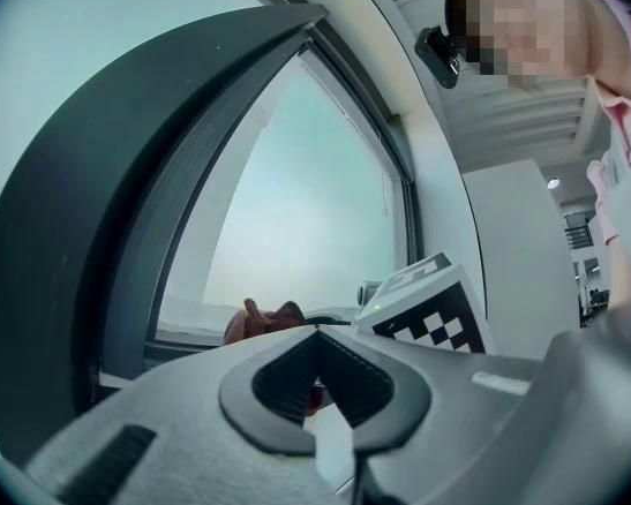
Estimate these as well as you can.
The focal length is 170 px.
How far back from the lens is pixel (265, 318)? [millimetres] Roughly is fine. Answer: About 140 mm
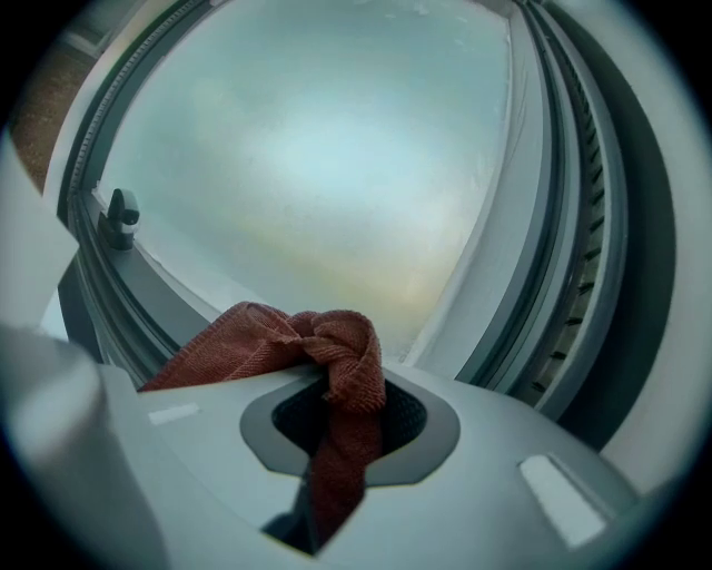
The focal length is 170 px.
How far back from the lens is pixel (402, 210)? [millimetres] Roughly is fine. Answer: About 106 mm
